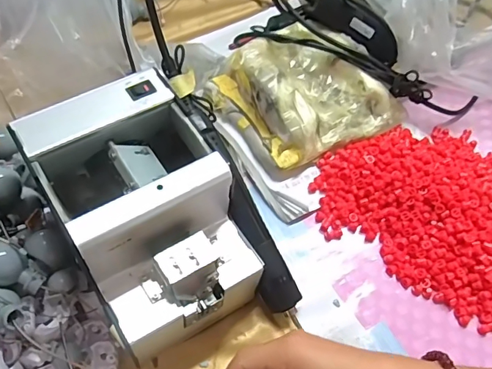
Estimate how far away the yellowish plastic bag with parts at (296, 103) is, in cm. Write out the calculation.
Endpoints: (211, 80), (405, 114)
Real size ≈ 21.6 cm
Apparent size = sqrt((405 - 211)^2 + (114 - 80)^2) = 197 px
Focal length ≈ 450 px
Distance from the camera = focal length * real size / apparent size = 450 * 21.6 / 197 = 49.3 cm
